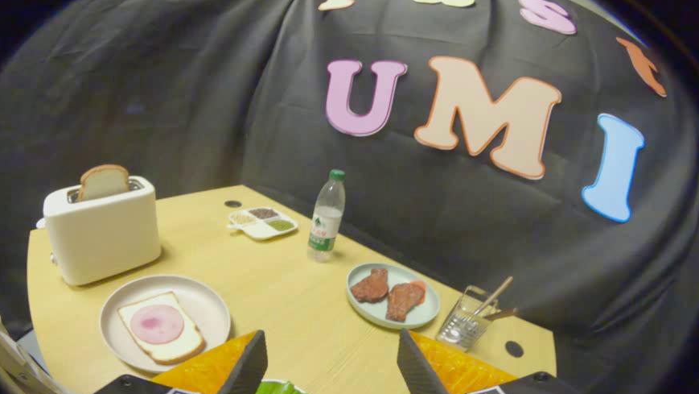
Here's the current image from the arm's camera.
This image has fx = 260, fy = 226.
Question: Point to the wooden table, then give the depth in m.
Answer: (x=302, y=288), 0.481 meters

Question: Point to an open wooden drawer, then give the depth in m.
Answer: This photo doesn't show any open wooden drawer.

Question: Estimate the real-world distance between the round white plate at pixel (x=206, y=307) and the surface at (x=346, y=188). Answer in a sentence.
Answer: Going straight from the round white plate at pixel (x=206, y=307) to the surface at (x=346, y=188) covers 0.618 meters.

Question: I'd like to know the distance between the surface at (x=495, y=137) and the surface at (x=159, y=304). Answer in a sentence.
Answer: The estimated distance from the surface at (x=159, y=304) to the surface at (x=495, y=137) is 0.820 meters.

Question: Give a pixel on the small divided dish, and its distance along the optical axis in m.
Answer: (x=261, y=222), 0.689 meters

